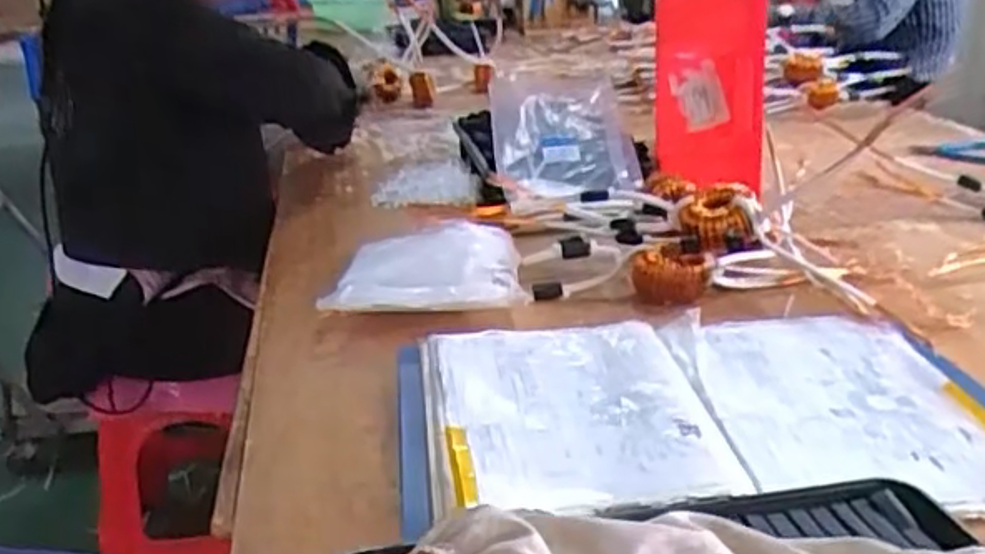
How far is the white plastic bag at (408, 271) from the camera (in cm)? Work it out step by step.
Endpoints: (319, 299), (525, 299)
Physical span ≈ 23.2 cm
Span in pixels = 525 − 319 = 206 px
Focal length ≈ 940 px
Distance from the camera = focal length × physical span / span in pixels = 940 × 23.2 / 206 = 105.9 cm
